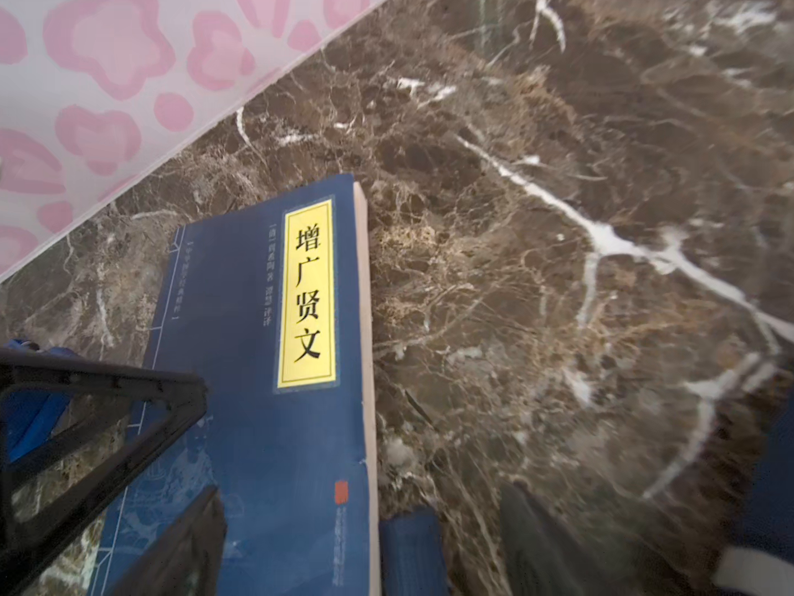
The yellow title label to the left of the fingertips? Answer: yes
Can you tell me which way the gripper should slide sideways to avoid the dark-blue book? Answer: right
